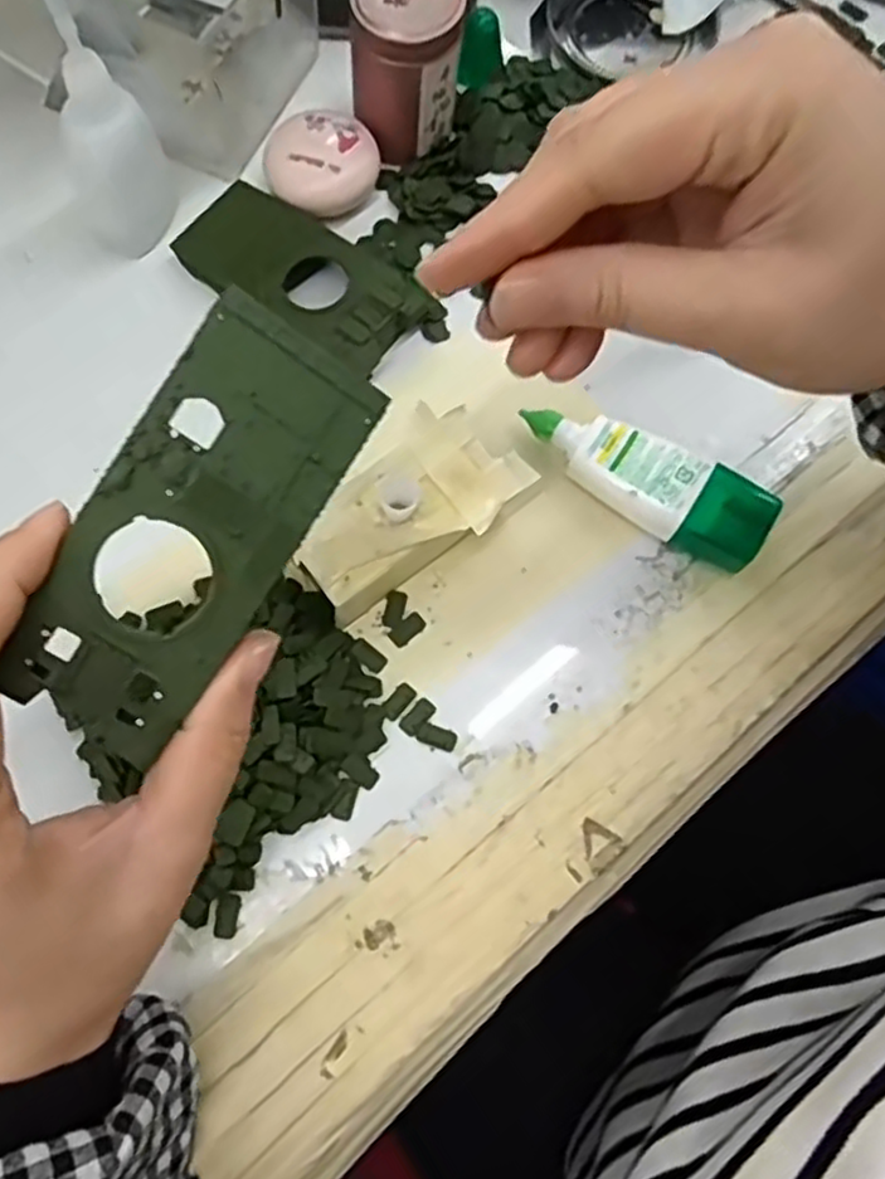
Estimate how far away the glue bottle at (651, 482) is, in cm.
32.0
